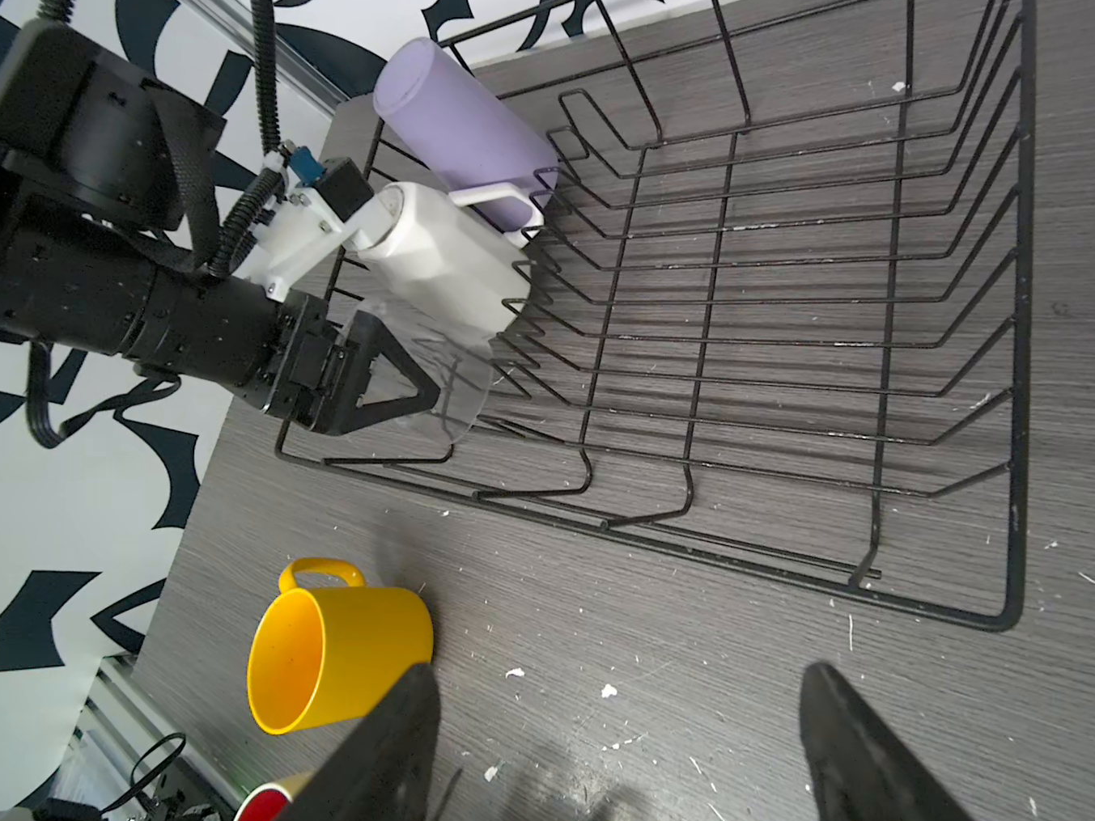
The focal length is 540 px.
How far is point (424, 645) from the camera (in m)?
0.402
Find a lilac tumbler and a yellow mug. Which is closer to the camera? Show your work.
Lilac tumbler: pixel (475, 145), depth: about 38.7 cm
Yellow mug: pixel (341, 641), depth: about 34.2 cm
Depths: 34.2 < 38.7
Closer: yellow mug
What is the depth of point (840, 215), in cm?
35.9
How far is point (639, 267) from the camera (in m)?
0.407
